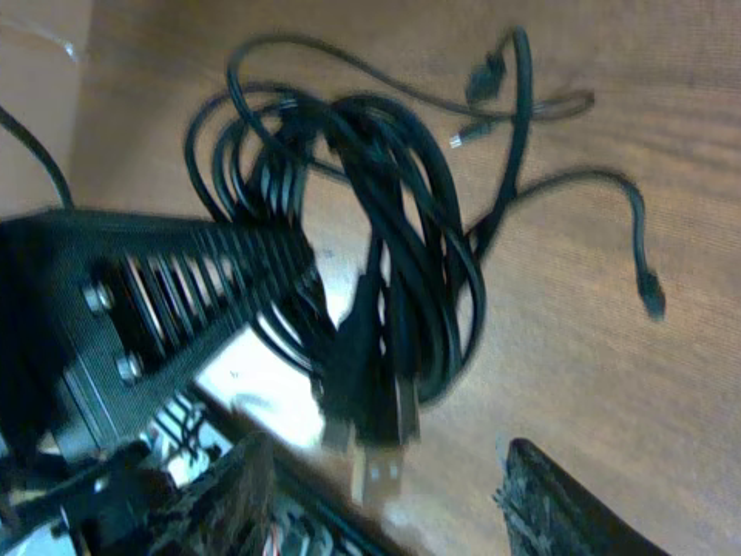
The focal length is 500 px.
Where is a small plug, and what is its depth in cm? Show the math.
Position in the image: (649, 284)
Edge pixels: (643, 272), (660, 319)
Size in pixels = sqrt((660 - 643)^2 + (319 - 272)^2) = 50 px
Real size ≈ 2.7 cm
Distance from the camera = focal length * real size / size in pixels = 500 * 2.7 / 50 = 27.0 cm
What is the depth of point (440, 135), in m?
0.36
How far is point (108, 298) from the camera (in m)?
0.13
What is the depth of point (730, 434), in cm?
25.6
